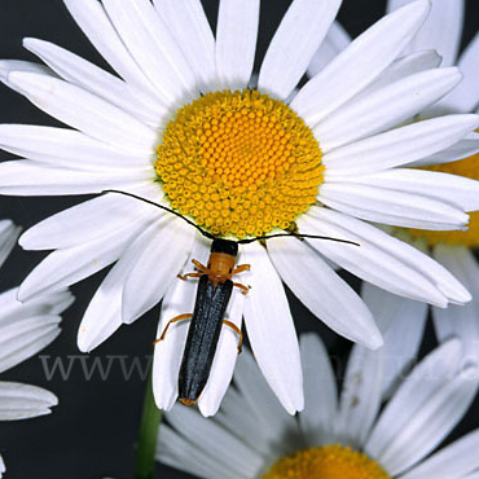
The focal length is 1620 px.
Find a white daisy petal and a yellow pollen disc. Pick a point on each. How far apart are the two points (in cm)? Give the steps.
White daisy petal: pixel (272, 330), depth: about 14.3 cm
Yellow pollen disc: pixel (240, 163), depth: about 14.7 cm
Offset in the image plane: about 1.5 cm
Depth offset = 14.7 - 14.3 = 0.4 cm
Total distance = sqrt(offset in the image plane^2 + depth offset^2) = sqrt(1.5^2 + 0.4^2) = 1.6 cm
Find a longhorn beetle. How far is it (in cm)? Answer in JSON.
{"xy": [210, 303], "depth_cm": 13.9}
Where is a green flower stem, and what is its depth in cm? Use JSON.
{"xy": [146, 439], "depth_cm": 15.6}
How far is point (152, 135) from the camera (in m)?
0.152
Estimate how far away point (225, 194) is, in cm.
14.7
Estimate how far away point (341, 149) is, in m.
0.151
